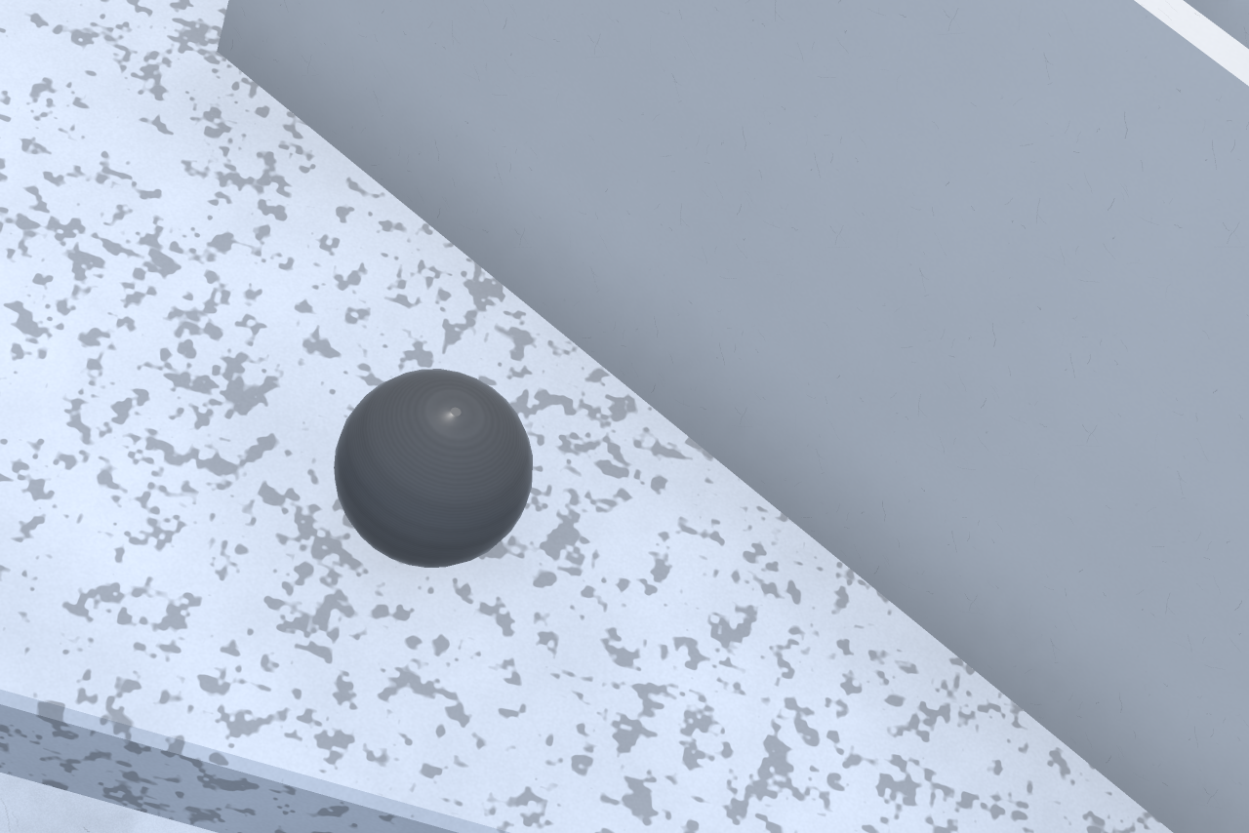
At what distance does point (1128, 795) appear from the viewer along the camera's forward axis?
0.598m

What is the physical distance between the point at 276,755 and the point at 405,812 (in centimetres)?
2.7

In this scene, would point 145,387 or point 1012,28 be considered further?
point 145,387

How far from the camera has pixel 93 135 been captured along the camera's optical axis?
62.4cm

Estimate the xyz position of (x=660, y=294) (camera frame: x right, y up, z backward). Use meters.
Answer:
(0.007, 0.026, -0.600)

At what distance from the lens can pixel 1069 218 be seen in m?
0.518

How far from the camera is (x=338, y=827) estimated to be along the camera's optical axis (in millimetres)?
558

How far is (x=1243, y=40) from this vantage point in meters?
0.714

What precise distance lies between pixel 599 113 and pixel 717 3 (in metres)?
0.047

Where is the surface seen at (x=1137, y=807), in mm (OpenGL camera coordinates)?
(107, -82, -597)

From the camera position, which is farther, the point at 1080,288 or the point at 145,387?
the point at 145,387

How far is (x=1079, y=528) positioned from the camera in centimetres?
56.2

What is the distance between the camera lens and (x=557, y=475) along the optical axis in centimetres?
60.5

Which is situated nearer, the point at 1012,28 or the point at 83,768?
the point at 1012,28

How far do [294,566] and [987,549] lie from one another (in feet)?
0.461

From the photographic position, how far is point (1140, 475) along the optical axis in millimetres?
543

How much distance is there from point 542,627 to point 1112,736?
12.0 centimetres

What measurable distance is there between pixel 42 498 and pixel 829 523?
16.4 cm

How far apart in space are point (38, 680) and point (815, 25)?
0.630ft

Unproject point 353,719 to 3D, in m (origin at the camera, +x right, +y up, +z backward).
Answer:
(-0.053, -0.059, -0.558)

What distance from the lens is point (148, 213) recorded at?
616 millimetres
